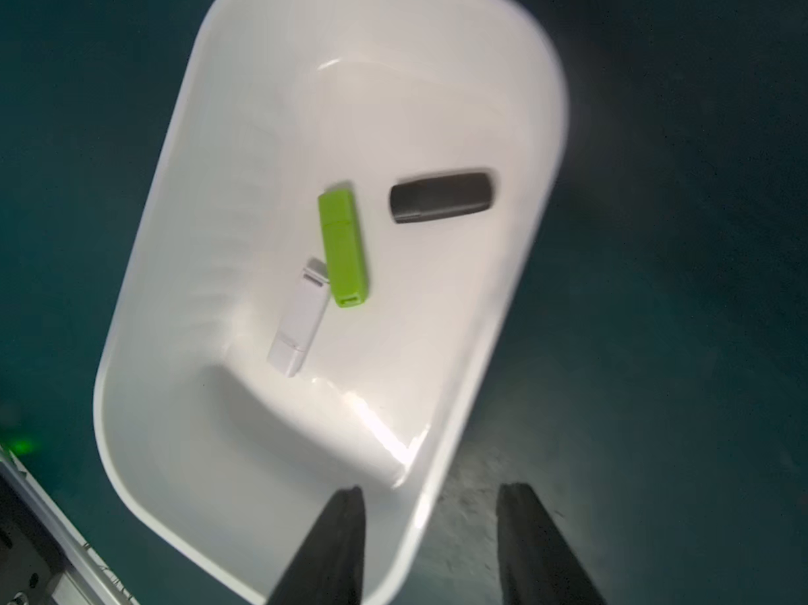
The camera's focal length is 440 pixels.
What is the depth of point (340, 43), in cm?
22.6
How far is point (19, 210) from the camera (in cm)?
30.0
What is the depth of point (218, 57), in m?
0.190
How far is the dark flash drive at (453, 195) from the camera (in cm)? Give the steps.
Real size ≈ 5.0 cm
Edges: (390, 204), (492, 190)
Size in pixels = √((492 - 390)² + (204 - 190)²) = 103 px
Distance from the camera = focal length × real size / size in pixels = 440 × 5.0 / 103 = 21.4 cm
